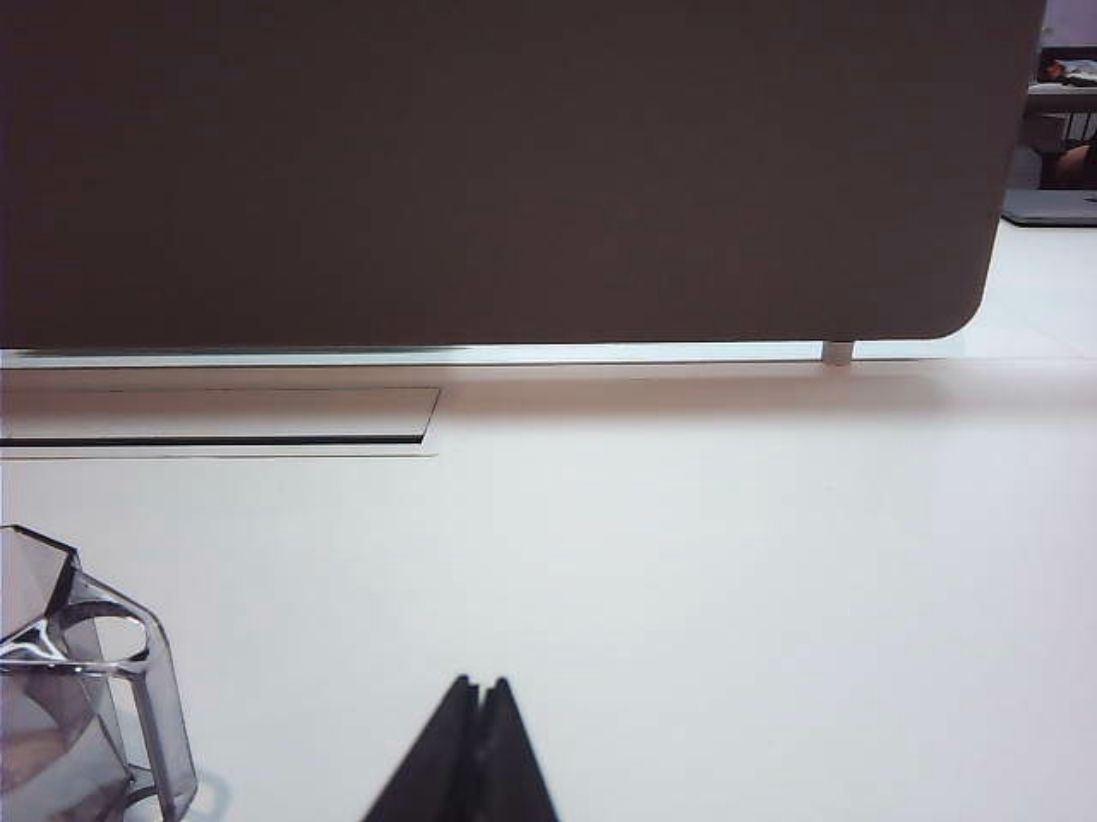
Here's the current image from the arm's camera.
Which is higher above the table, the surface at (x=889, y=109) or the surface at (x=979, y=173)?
surface at (x=889, y=109)
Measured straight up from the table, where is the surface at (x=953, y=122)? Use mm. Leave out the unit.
192
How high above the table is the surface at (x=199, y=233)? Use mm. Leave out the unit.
115
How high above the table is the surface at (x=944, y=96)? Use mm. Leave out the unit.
209
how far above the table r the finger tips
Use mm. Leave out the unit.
172
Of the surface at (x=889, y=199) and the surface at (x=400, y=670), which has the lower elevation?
surface at (x=400, y=670)
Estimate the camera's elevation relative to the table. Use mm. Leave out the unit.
247
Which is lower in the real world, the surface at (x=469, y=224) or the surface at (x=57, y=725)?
surface at (x=57, y=725)
